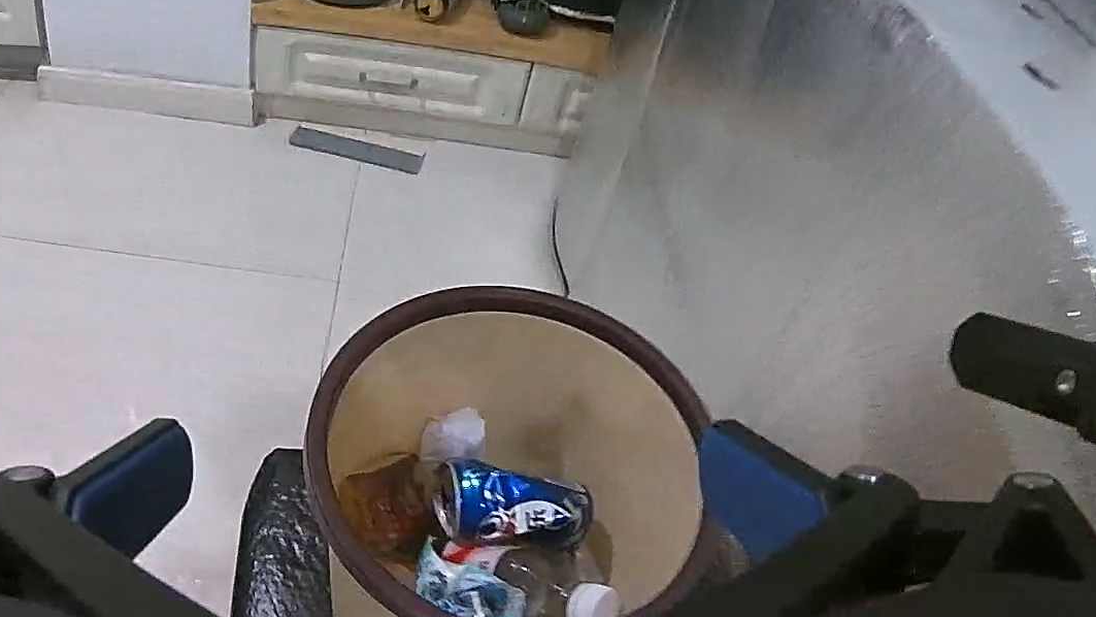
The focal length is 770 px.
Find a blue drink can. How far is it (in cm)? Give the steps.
Location: (485, 502)
Endpoints: (434, 496), (591, 520)
Apparent size = sqrt((591 - 434)^2 + (520 - 496)^2) = 159 px
Physical size ≈ 10.9 cm
Depth = focal length * physical size / apparent size = 770 * 10.9 / 159 = 52.8 cm
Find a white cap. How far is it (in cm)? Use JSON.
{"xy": [593, 605], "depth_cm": 42.7}
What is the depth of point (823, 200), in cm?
49.1
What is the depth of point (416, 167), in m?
1.404
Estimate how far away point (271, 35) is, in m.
1.314
